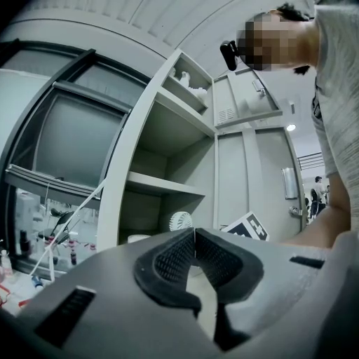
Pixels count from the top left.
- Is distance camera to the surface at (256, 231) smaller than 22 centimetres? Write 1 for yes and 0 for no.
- 1
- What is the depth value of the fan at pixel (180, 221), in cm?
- 24.1 centimetres
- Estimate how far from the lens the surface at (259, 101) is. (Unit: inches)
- 11.3 inches
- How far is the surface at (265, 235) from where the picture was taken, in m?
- 0.137 metres
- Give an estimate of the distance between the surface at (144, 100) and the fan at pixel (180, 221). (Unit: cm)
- 29.2 centimetres
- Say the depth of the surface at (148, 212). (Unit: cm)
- 58.9 centimetres
